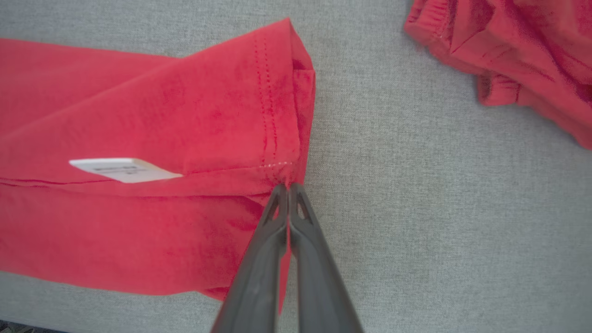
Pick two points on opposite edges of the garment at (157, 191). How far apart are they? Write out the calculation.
Real size ~ 14.6 cm
Edge pixels: (157, 56), (157, 295)
Size in the image = 295 - 56 = 239 px
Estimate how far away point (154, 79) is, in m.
0.111
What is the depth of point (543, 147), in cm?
14.4
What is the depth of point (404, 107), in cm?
14.2
